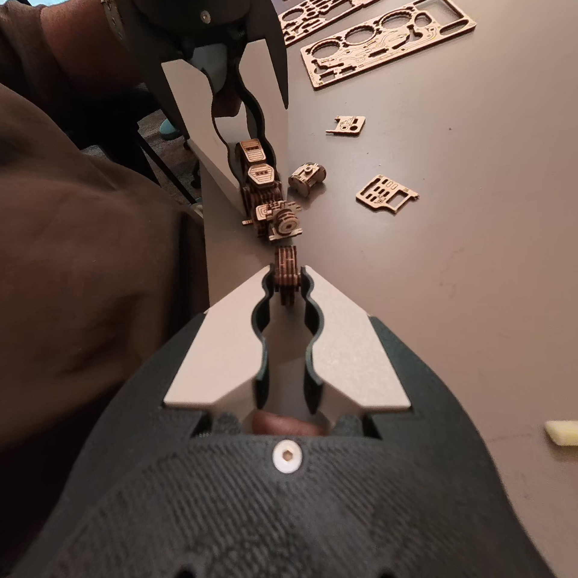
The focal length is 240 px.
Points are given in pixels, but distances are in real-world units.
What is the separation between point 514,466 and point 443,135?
228 mm

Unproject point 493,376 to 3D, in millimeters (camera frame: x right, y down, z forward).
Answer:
(108, 46, 128)

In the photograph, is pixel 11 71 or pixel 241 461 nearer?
pixel 241 461

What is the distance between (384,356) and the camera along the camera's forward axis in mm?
77

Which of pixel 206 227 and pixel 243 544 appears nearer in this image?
pixel 243 544

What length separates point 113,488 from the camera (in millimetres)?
49

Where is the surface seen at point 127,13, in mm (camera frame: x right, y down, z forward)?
(-90, -154, 135)

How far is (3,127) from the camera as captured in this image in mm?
199

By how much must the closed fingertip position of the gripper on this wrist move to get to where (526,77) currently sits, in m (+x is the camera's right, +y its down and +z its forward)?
(0.198, -0.161, 0.049)

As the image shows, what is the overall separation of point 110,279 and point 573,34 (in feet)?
1.426

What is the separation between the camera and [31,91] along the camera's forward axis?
0.914ft

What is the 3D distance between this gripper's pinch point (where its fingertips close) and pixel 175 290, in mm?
114

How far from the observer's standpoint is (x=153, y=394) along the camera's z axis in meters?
0.065

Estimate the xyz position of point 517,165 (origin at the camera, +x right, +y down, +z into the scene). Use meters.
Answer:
(0.163, -0.088, 0.173)

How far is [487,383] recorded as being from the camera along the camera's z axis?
0.418ft

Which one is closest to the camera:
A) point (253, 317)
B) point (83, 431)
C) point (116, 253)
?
point (253, 317)

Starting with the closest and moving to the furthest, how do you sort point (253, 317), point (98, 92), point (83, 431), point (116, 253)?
point (253, 317), point (83, 431), point (116, 253), point (98, 92)

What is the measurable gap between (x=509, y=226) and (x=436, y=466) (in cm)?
17.2

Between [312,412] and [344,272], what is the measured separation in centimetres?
9.3

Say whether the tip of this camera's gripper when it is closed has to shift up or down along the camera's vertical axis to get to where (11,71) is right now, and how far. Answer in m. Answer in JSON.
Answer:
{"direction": "up", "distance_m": 0.220}

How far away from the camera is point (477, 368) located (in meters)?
0.131

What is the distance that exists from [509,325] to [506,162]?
124 mm

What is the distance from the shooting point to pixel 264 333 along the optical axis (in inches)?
6.67

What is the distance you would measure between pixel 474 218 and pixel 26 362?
30.3 centimetres

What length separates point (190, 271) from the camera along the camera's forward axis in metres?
0.223

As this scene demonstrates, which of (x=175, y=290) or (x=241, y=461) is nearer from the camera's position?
(x=241, y=461)

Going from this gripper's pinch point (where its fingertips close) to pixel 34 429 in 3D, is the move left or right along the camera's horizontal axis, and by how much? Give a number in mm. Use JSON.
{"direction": "left", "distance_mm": 152}
